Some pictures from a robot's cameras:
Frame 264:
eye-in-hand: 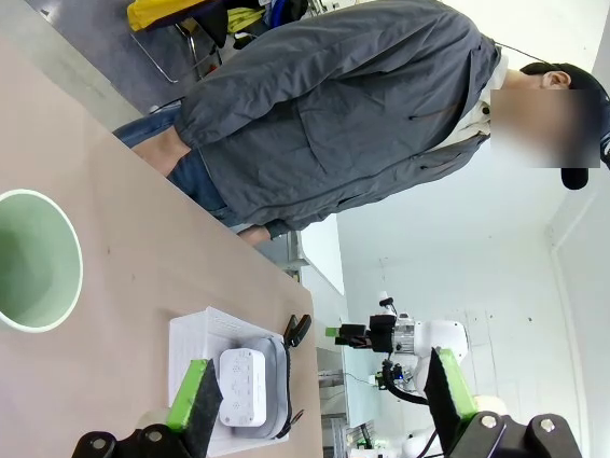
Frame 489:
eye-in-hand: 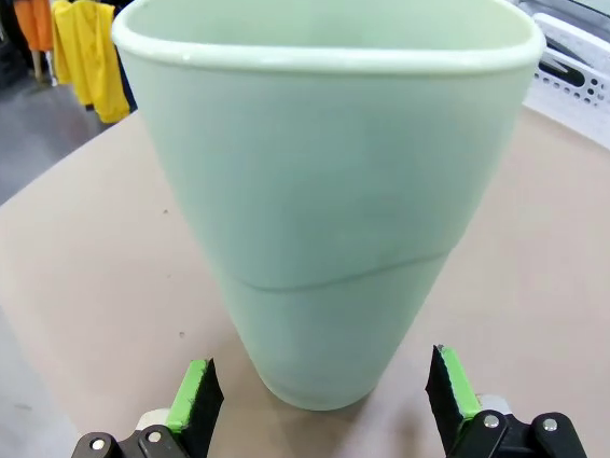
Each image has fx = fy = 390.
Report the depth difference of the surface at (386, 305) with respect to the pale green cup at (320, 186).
around 3.6 cm

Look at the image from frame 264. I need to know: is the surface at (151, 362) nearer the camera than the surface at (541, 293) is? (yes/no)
yes

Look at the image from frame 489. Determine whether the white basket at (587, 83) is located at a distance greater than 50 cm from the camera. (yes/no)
no

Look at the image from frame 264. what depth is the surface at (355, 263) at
around 384.3 cm

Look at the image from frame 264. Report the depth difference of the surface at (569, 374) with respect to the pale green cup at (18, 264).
around 238.2 cm

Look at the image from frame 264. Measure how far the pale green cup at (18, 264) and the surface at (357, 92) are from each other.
around 56.8 cm

